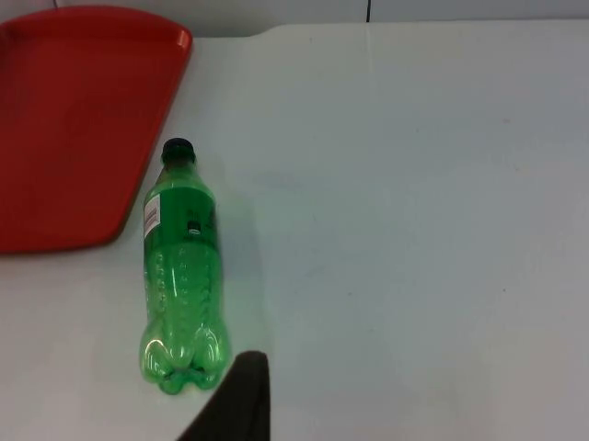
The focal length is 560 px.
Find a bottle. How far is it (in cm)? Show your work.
Pixel: (185, 344)
Endpoints: (144, 266), (221, 266)
Apparent size = 221 - 144 = 77 px
Physical size ≈ 5.7 cm
Depth = focal length · physical size / apparent size = 560 · 5.7 / 77 = 41.5 cm
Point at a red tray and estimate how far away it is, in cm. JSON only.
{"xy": [90, 73], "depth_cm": 65.4}
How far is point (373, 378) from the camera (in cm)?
40.8
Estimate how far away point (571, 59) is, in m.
0.66
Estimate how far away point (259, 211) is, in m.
0.52
